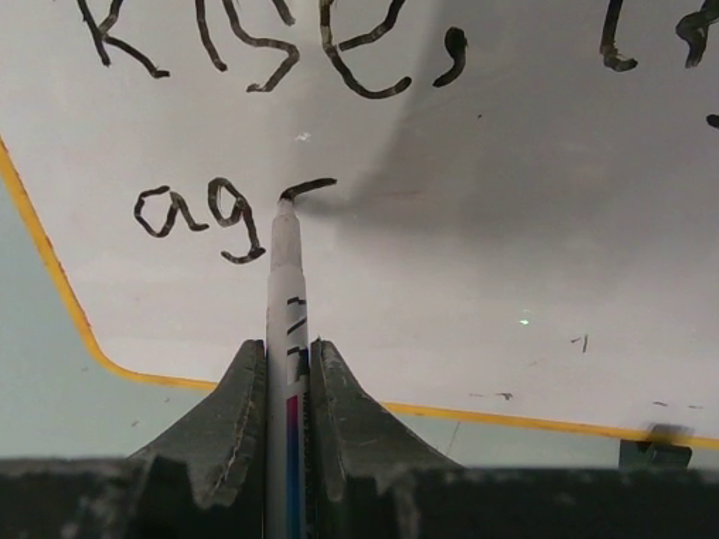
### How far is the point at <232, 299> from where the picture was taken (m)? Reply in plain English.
The camera is 0.211m from the point at <232, 299>.

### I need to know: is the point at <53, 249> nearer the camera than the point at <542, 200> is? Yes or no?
No

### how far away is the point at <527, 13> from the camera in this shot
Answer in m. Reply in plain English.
It's about 0.134m away.

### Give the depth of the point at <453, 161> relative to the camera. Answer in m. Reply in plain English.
That's 0.162m.

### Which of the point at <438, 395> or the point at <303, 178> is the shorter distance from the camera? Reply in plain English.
The point at <303, 178> sits closer.

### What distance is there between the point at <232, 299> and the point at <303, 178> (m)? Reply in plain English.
My estimate is 0.061m.

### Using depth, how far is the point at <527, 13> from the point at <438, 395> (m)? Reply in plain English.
That's roughly 0.146m.

